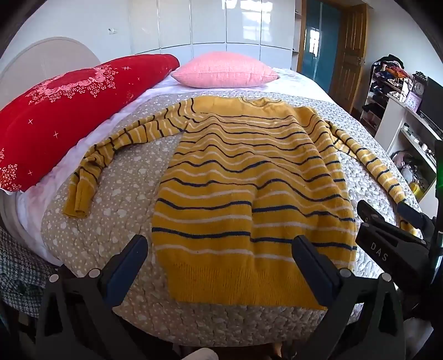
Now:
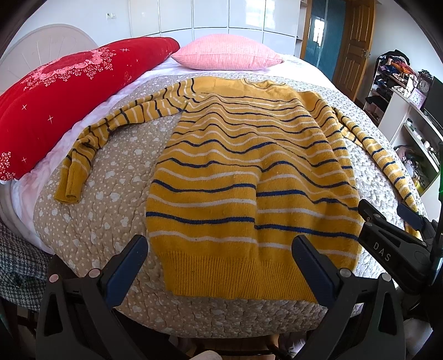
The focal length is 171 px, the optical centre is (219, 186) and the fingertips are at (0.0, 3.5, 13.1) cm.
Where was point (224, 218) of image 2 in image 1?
[222, 233]
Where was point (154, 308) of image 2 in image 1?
[159, 316]
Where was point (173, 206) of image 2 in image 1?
[177, 222]
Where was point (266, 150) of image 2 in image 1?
[261, 169]
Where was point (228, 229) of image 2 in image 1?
[226, 243]
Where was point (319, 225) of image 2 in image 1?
[312, 236]
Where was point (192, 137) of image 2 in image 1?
[193, 157]
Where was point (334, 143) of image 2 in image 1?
[327, 157]
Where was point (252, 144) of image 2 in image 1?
[248, 163]
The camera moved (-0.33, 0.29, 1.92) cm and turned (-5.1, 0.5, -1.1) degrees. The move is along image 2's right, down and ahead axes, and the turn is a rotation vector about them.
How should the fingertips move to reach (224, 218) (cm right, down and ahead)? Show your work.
In image 1: (222, 233)
Lens distortion: small
Corrected for the turn = (222, 233) rotated by (5.1, -0.5, 1.1) degrees = (220, 217)
Disparity in x = 220 - 224 = -4 px, too small to triangulate
Depth by eye ≈ 17.0 cm
Right of the camera ≈ 0.4 cm
Down from the camera ≈ 3.3 cm
Offset = (right, down, depth) - fingertips = (0.4, 3.3, 17.0) - (0.0, 3.5, 13.1) = (0.4, -0.2, 3.9) cm
Between the fingers? no
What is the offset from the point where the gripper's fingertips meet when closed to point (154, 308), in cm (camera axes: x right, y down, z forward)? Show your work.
In image 1: (159, 316)
Lens distortion: too large to triangulate
Depth by eye ≈ 13.0 cm
Right of the camera ≈ -6.5 cm
Down from the camera ≈ 12.2 cm
Offset = (right, down, depth) - fingertips = (-6.5, 12.2, 13.0) - (0.0, 3.5, 13.1) = (-6.5, 8.7, -0.1) cm
Between the fingers? no
